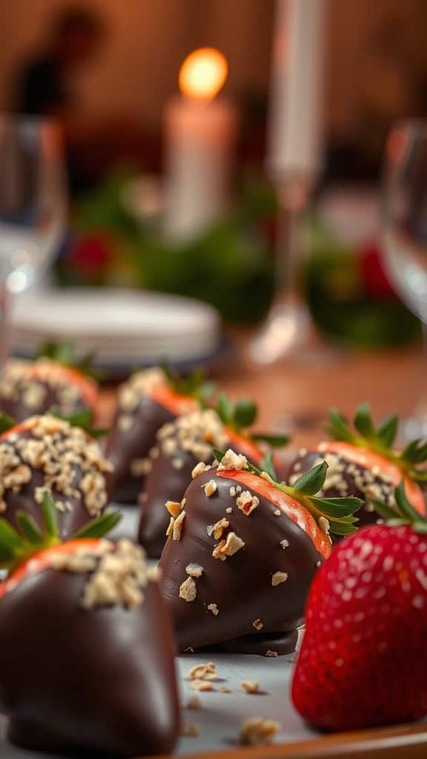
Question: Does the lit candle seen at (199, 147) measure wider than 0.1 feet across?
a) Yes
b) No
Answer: a)

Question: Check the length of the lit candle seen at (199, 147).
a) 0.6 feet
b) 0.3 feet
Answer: a)

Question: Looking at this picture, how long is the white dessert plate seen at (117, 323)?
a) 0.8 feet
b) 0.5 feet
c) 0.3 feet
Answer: b)

